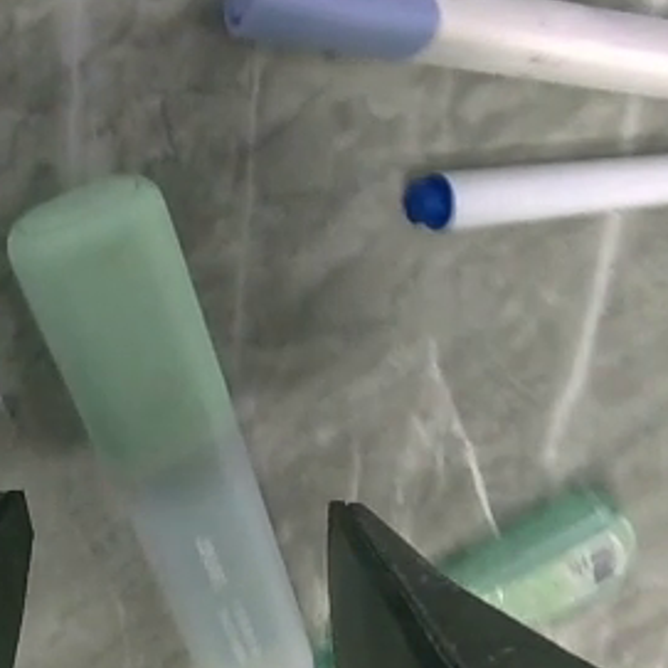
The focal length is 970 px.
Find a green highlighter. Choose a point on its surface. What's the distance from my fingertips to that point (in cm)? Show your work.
Where the fingertips would meet: at (177, 518), depth ≈ 14.9 cm
Green highlighter: at (97, 255), depth ≈ 13.6 cm
Ahead = object depth - fingertip depth = 13.6 - 14.9 = -1.3 cm
Right of the fingertips ≈ -1.1 cm
Down from the fingertips ≈ -3.8 cm
Distance = √(ahead² + right² + down²) = √((-1.3)² + (-1.1)² + (-3.8)²) = 4.2 cm
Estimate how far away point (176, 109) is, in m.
0.148
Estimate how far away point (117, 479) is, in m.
0.159
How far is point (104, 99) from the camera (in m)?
0.143
